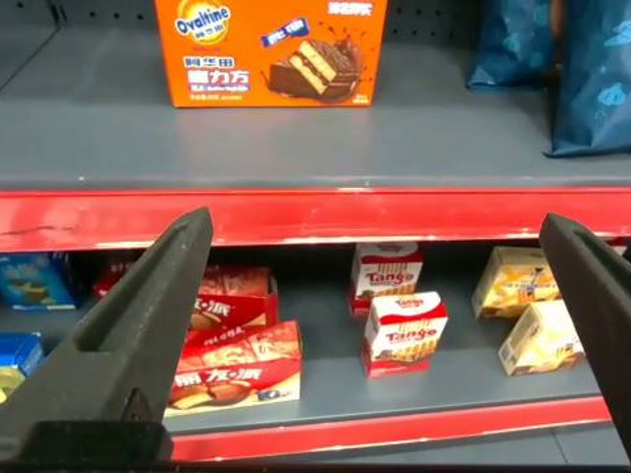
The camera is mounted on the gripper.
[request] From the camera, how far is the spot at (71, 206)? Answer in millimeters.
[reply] Looks like 274 millimeters.
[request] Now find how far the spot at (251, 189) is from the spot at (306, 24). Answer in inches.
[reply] 5 inches
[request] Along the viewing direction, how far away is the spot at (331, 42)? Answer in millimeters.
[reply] That's 327 millimeters.
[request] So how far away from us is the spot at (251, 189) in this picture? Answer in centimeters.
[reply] 28 centimeters, roughly.
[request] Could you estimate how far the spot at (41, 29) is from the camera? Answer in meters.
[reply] Maybe 0.45 meters.
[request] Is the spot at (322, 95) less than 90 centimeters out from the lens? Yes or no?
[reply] yes
